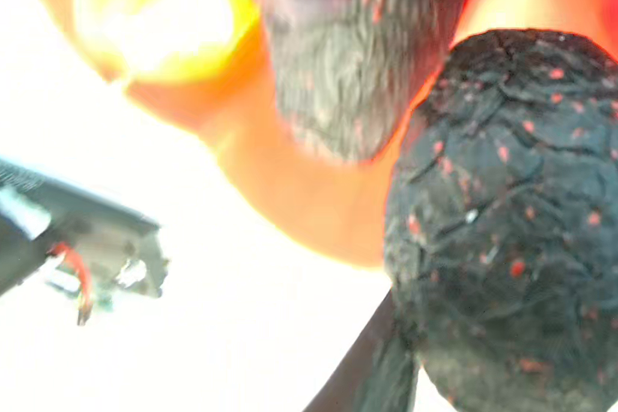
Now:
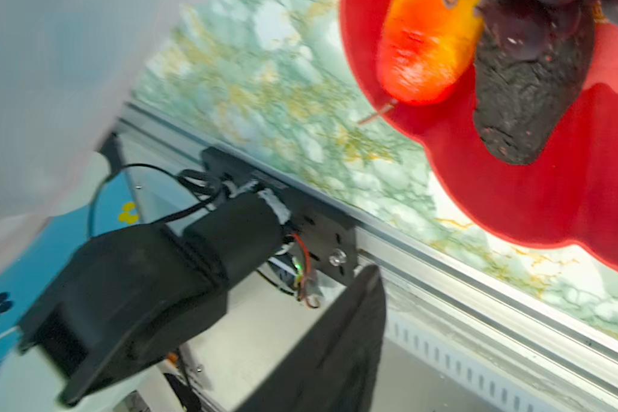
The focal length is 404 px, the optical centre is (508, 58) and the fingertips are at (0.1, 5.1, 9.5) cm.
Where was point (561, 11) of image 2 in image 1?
out of view
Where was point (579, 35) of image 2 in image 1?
out of view
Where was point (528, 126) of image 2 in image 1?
[355, 120]
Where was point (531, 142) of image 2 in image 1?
[363, 140]
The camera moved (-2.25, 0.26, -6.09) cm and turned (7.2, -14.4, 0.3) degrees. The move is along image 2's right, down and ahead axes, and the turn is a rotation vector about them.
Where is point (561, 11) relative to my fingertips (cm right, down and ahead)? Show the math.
Same point in image 1: out of view, so can't triangulate
Depth by eye ≈ 13.6 cm
Right of the camera = (x − centre x) × depth / focal length = (561 − 508) × 13.6 / 404 = 1.8 cm
Down from the camera = (y − centre y) × depth / focal length = (11 − 58) × 13.6 / 404 = -1.6 cm
Offset = (right, down, depth) − fingertips = (1.8, -1.6, 13.6) − (0.1, 5.1, 9.5) = (1.7, -6.7, 4.1) cm
Between the fingers? no
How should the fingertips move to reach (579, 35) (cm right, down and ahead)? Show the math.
Same point in image 1: out of view, so can't triangulate
Depth by eye ≈ 16.4 cm
Right of the camera = (x − centre x) × depth / focal length = (579 − 508) × 16.4 / 404 = 2.9 cm
Down from the camera = (y − centre y) × depth / focal length = (35 − 58) × 16.4 / 404 = -0.9 cm
Offset = (right, down, depth) − fingertips = (2.9, -0.9, 16.4) − (0.1, 5.1, 9.5) = (2.8, -6.0, 6.9) cm
Between the fingers? no
